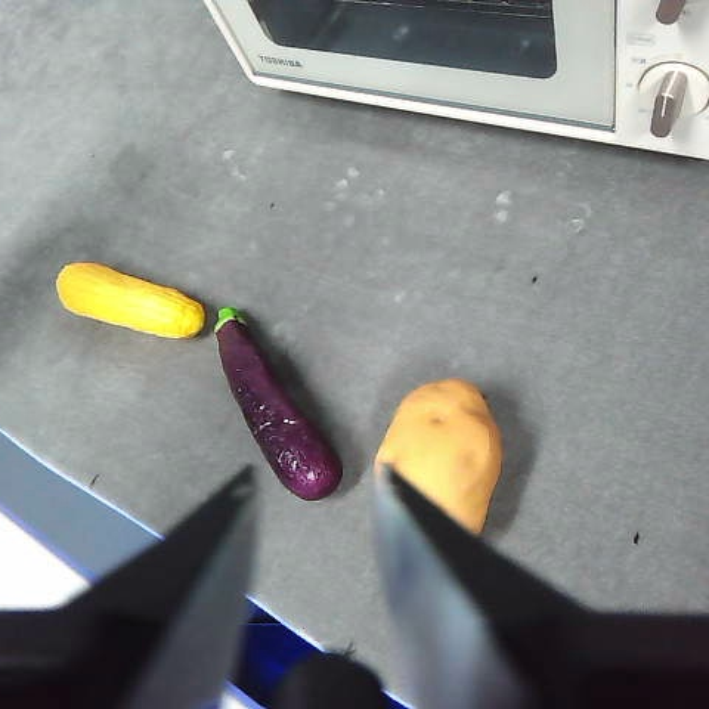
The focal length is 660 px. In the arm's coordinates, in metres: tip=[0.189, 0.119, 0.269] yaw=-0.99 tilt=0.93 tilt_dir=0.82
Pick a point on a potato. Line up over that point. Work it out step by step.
Potato: pixel (440, 448)
Going straight down, the gripper lands at: (464, 642)
Offset right in the picture: about 0.004 m
Offset up in the picture: about 0.084 m
Picture right, in the arm's axes = (cos(yaw), sin(yaw)) = (cos(-0.99), sin(-0.99)) = (0.549, -0.836)
Picture up, in the arm's axes = (-sin(yaw), cos(yaw)) = (0.836, 0.549)
Move = offset right * picture right + offset up * picture up = 0.004 * (0.549, -0.836) + 0.084 * (0.836, 0.549) = (0.072, 0.043) m
Goal = tip + move = (0.189, 0.119) + (0.072, 0.043) = (0.261, 0.162) m
Length of the move = sqrt(0.072^2 + 0.043^2) = 0.084 m
Lined up already (within 0.02 m)? 0.084 >= 0.02, so no
